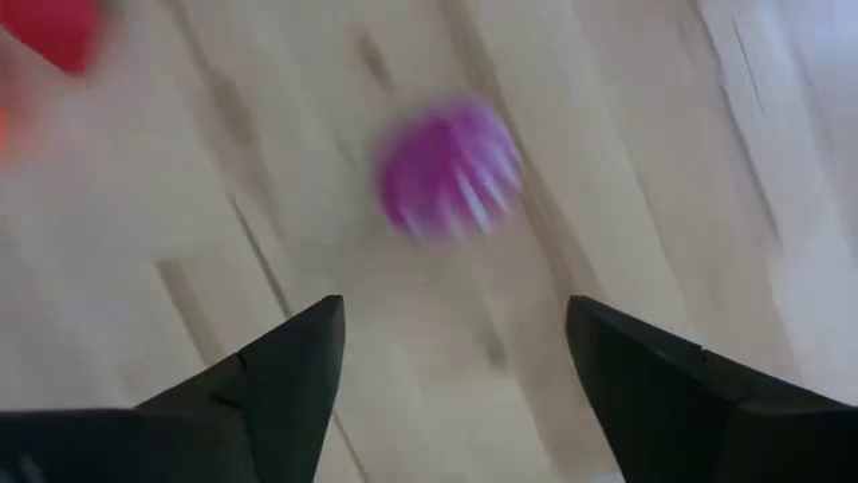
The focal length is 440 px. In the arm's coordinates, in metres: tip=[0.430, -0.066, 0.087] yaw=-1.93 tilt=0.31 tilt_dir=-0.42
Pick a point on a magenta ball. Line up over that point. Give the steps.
Magenta ball: at (451, 169)
Spot straight below the gripper: (447, 272)
Error right in the image ≈ 0.001 m
Error up in the image ≈ 0.046 m
Image right, in the arm's axes = (cos(yaw), sin(yaw)) = (cos(-1.93), sin(-1.93)) = (-0.352, -0.936)
Image up, in the arm's axes = (-sin(yaw), cos(yaw)) = (0.936, -0.352)
Move = error right × image right + error up × image up = 0.001 × (-0.352, -0.936) + 0.046 × (0.936, -0.352) = (0.043, -0.017) m
New position = tip + move = (0.430, -0.066) + (0.043, -0.017) = (0.473, -0.083) m
Distance to move = √(0.043² + (-0.017)²) = 0.046 m
Lined up already (within 0.02 m)? 0.046 ≥ 0.02, so no
